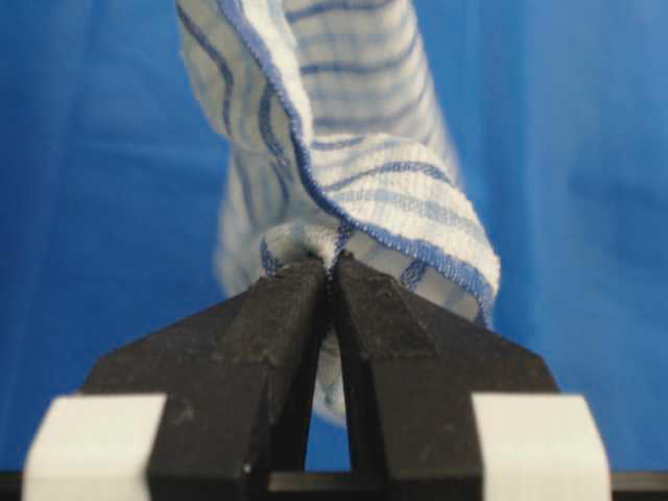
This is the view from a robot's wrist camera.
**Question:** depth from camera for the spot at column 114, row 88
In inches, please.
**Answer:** 18.3 in

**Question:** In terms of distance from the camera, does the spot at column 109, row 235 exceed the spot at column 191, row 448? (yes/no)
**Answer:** yes

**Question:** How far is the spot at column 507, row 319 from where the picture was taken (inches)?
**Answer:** 16.3 in

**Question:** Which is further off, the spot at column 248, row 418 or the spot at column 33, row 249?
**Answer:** the spot at column 33, row 249

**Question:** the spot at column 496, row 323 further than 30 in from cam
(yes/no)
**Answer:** no

